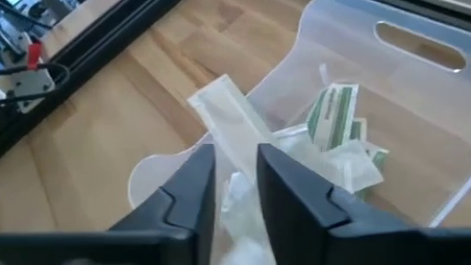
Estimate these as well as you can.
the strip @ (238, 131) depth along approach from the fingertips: 0.118 m
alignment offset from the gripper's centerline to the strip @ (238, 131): 0.008 m to the right, 0.045 m down
